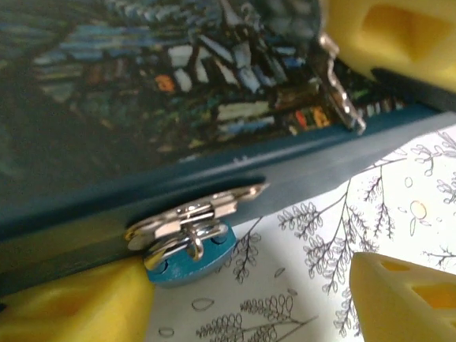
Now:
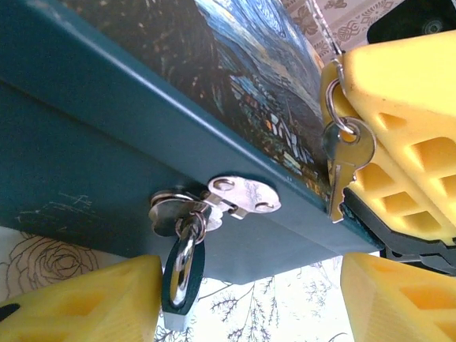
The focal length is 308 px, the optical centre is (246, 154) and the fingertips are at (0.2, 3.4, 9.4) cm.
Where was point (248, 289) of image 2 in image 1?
[339, 197]
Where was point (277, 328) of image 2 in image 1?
[390, 239]
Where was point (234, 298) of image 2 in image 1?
[315, 211]
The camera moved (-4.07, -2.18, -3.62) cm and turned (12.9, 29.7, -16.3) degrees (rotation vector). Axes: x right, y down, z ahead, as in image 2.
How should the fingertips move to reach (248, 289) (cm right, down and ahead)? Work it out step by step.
In image 1: (339, 197)
Lens distortion: small
Corrected for the turn = (339, 197) rotated by (-12.9, -29.7, 16.3) degrees = (150, 274)
Disparity in x = 150 - 248 = -98 px
Pixels from centre = 150 - 246 = -96 px
Depth = (focal length * move right - pixels from centre * move ahead) / disparity = (308 * (-4.07) - (-96) * (-3.62)) / (-98) = (-1253.56 - 347.52) / (-98) = -1601.08 / (-98) = 16.3 cm
Right of the camera = (x - centre x) * depth / focal length = (248 - 246) * 16.3 / 308 = 0.1 cm
Down from the camera = (y - centre y) * depth / focal length = (289 - 154) * 16.3 / 308 = 7.1 cm
From the fingertips = (right, down, depth) - fingertips = (0.1, 7.1, 16.3) - (0.2, 3.4, 9.4) = (-0.1, 3.7, 6.9) cm
Is that point where the fingertips would close? no
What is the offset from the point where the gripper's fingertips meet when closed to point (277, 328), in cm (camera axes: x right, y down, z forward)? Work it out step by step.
In image 1: (390, 239)
Lens distortion: small
Corrected for the turn = (390, 239) rotated by (-12.9, -29.7, 16.3) degrees = (188, 326)
Disparity in x = 188 - 277 = -89 px
Pixels from centre = 188 - 246 = -58 px
Depth = (focal length * move right - pixels from centre * move ahead) / disparity = (308 * (-4.07) - (-58) * (-3.62)) / (-89) = (-1253.56 - 209.96) / (-89) = -1463.52 / (-89) = 16.4 cm
Right of the camera = (x - centre x) * depth / focal length = (277 - 246) * 16.4 / 308 = 1.7 cm
Down from the camera = (y - centre y) * depth / focal length = (328 - 154) * 16.4 / 308 = 9.3 cm
From the fingertips = (right, down, depth) - fingertips = (1.7, 9.3, 16.4) - (0.2, 3.4, 9.4) = (1.5, 5.9, 7.0) cm
Is that point where the fingertips would close? no
